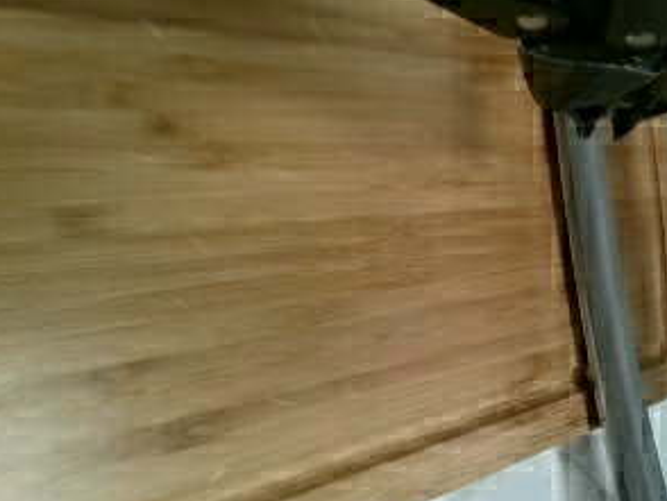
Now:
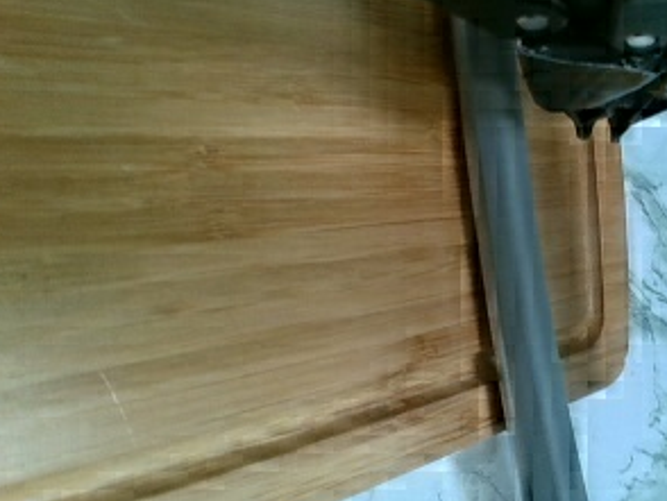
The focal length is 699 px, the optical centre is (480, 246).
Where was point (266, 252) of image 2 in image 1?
[438, 294]
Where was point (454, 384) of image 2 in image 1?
[562, 390]
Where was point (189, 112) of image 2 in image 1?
[391, 198]
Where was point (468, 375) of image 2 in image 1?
[571, 383]
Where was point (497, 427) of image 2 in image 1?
[593, 424]
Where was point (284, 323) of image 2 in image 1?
[451, 344]
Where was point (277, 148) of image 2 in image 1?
[443, 219]
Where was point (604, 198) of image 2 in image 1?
out of view
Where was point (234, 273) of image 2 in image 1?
[420, 309]
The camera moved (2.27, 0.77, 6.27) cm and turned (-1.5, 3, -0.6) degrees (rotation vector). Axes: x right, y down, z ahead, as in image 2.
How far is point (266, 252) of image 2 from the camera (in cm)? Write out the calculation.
Same point in image 1: (438, 294)
Lens distortion: small
Without the rotation = (438, 294) rotated by (1.5, -3, 0.6) degrees = (401, 275)
Parallax in x = 401 - 266 = 135 px
Pixels from centre = 401 - 480 = -79 px
Depth = (focal length × move right - pixels from centre × move ahead) / parallax = (699 × 2.27 - (-79) × 6.27) / 135 = (1586.73 - (-495.33)) / 135 = 2082.06 / 135 = 15.4 cm
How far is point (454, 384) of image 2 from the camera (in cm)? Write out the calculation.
Same point in image 1: (562, 390)
Lens distortion: small
Without the rotation = (562, 390) rotated by (1.5, -3, 0.6) degrees = (523, 371)
Parallax in x = 523 - 454 = 69 px
Pixels from centre = 523 - 480 = 43 px
Depth = (focal length × move right - pixels from centre × move ahead) / parallax = (699 × 2.27 - 43 × 6.27) / 69 = (1586.73 - 269.61) / 69 = 1317.12 / 69 = 19.1 cm
